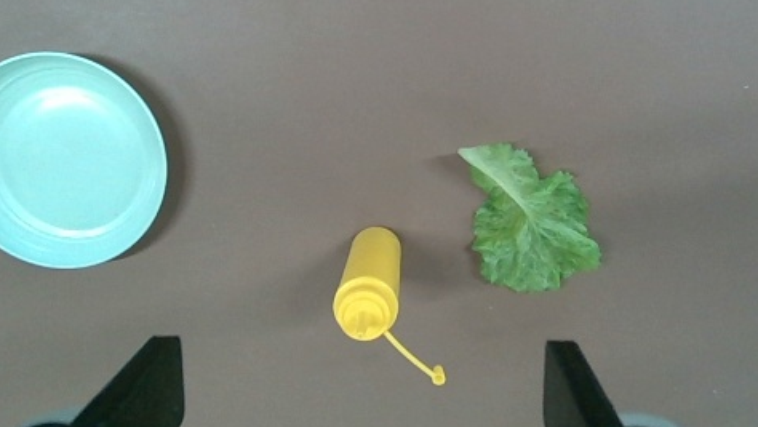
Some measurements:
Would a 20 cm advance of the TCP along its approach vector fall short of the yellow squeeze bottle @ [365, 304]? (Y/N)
Y.
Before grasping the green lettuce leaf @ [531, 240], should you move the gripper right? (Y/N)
Y.
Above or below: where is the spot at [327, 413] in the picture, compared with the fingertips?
Below.
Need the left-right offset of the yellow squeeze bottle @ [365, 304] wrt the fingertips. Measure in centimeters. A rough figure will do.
left 2
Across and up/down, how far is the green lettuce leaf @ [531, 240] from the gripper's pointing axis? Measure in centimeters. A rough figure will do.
right 13, down 9
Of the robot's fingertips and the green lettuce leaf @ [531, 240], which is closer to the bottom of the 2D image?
The robot's fingertips.
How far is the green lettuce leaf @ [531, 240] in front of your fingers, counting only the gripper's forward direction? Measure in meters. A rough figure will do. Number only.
0.40
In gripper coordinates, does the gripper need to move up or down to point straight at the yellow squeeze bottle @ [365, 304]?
down
